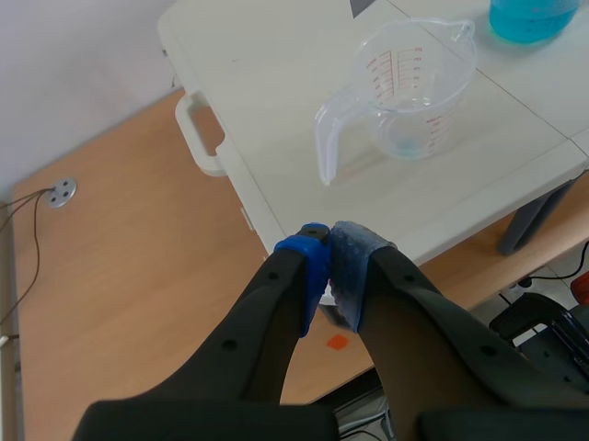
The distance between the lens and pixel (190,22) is 52.1 cm.
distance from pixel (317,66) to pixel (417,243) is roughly 24.8 cm
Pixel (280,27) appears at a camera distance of 46.9 cm.
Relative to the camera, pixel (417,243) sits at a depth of 29.9 cm.
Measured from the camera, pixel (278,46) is 45.3 cm away.
